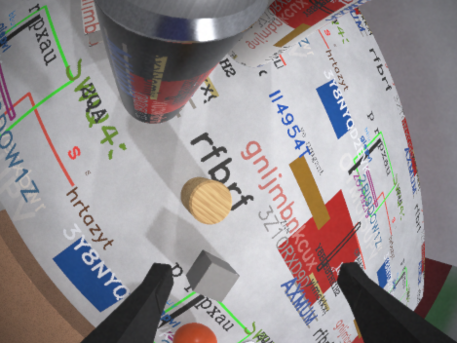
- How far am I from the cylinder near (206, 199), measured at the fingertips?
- 0.063 m
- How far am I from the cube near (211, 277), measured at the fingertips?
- 0.071 m
